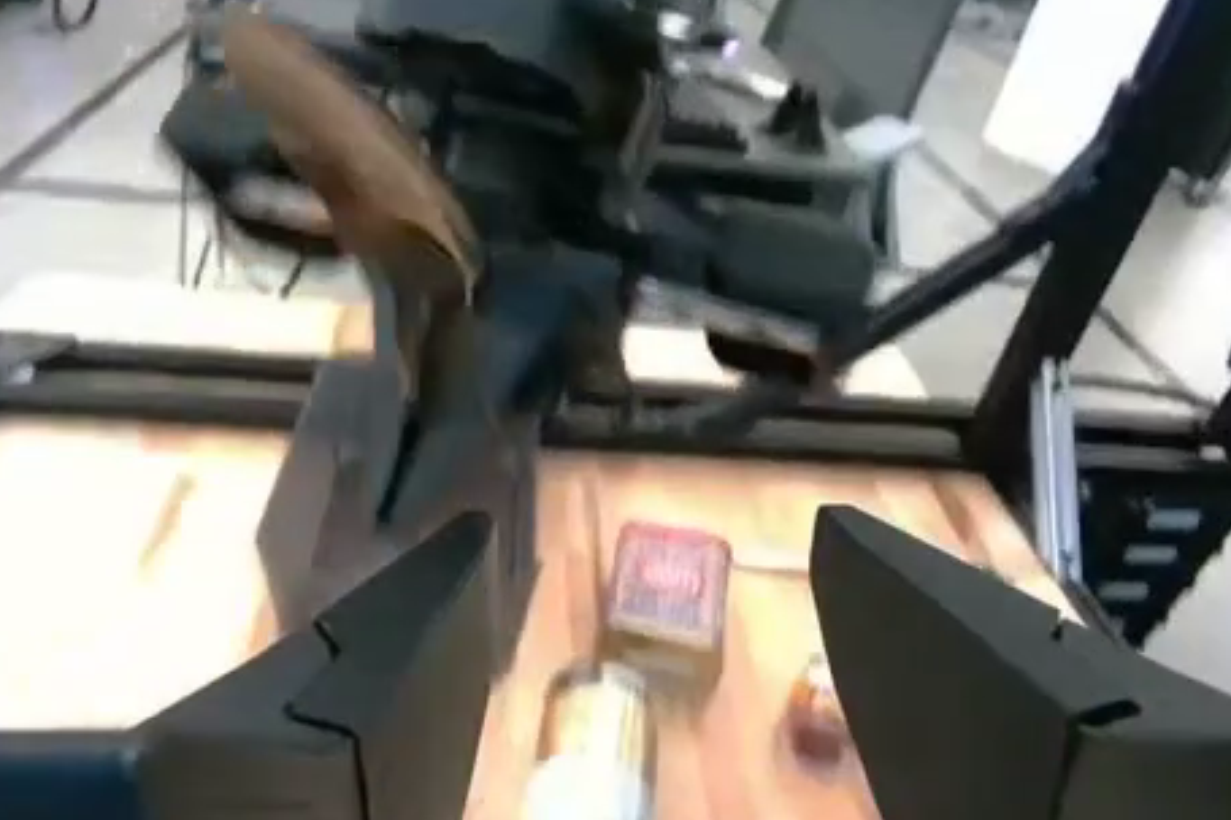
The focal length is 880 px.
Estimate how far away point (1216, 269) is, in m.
3.35
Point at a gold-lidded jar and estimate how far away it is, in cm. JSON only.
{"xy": [591, 783], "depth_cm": 36.1}
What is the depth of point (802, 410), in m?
0.69
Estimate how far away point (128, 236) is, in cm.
258.5
